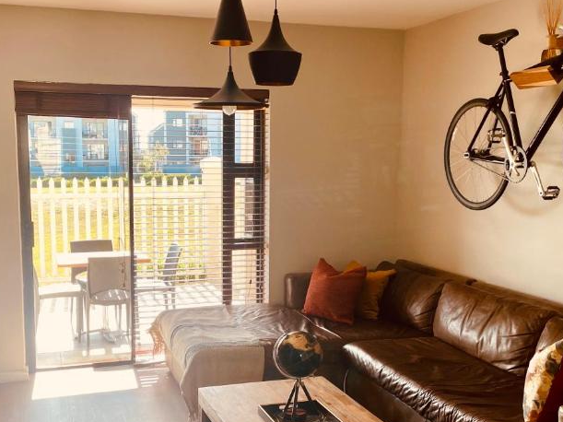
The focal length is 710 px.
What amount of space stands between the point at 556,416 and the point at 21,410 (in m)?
3.10

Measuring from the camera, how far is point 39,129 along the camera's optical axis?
4943mm

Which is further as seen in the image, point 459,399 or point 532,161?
point 532,161

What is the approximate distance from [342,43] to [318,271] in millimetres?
1766

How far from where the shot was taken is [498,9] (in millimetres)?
4603

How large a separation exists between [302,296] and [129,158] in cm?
164

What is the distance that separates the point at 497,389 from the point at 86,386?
272cm

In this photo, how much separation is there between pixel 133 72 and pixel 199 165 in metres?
0.82

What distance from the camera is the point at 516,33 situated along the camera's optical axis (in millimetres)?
4049

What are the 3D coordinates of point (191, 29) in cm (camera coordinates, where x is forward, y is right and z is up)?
(516, -65, 130)

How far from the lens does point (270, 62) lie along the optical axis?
3036 millimetres

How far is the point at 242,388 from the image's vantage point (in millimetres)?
3630

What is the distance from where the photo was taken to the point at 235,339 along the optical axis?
4.38 metres

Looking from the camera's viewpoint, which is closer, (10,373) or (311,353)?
(311,353)

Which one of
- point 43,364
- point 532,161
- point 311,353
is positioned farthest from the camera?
point 43,364

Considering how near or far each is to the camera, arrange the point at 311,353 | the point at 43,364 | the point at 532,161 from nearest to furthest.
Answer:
the point at 311,353 < the point at 532,161 < the point at 43,364

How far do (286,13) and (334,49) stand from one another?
2.05 feet

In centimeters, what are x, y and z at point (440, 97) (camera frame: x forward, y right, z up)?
(523, 115, 82)

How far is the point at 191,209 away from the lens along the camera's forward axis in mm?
5336

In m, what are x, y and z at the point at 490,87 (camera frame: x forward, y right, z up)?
(4.67, 1.34, 0.79)

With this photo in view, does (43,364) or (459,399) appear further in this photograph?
(43,364)

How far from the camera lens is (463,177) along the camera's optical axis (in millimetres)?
4922

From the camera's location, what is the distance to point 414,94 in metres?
5.58
